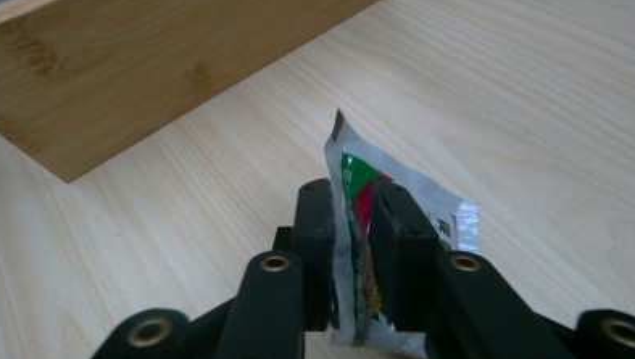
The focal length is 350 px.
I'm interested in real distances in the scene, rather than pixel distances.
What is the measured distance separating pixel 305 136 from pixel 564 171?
122mm

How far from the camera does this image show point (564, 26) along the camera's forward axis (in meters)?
0.210

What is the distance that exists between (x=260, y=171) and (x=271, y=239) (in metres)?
0.036

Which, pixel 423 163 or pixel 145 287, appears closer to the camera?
pixel 145 287

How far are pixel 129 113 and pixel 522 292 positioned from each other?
19.0 cm

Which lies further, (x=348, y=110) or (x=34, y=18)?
(x=348, y=110)

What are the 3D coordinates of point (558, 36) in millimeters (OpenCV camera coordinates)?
(143, -85, 206)

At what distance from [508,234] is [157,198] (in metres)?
0.156

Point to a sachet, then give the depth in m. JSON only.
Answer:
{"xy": [435, 198], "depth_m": 0.139}

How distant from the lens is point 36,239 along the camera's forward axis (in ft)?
0.519

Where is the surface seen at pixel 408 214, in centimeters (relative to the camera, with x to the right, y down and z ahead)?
(2.1, 0.8, 7.9)

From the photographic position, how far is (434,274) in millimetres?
71

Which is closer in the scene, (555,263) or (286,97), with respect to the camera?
(555,263)

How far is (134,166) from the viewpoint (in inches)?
6.94

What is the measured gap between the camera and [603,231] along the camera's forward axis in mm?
141

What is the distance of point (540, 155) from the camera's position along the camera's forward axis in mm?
163

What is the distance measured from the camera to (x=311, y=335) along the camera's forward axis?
0.419 ft

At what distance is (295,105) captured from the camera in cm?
19.1
